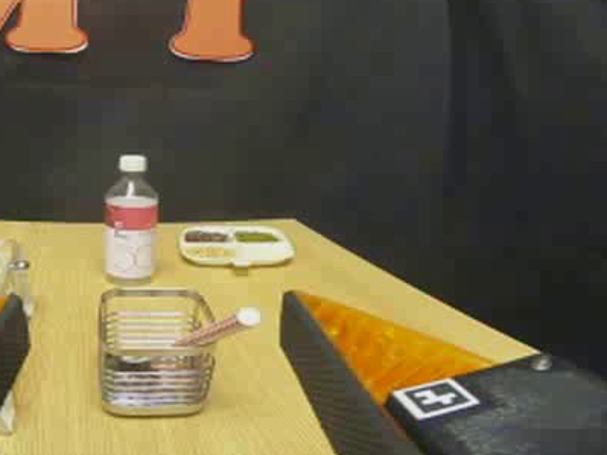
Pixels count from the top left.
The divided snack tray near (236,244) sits 681 millimeters from the camera.
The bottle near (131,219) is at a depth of 553 millimeters.
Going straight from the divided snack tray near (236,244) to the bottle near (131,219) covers 160 millimeters.
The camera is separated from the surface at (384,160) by 929 millimeters.
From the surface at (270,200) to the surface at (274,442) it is 594 millimeters.
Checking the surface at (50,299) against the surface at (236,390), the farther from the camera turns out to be the surface at (50,299).
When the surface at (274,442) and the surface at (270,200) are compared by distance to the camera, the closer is the surface at (274,442).
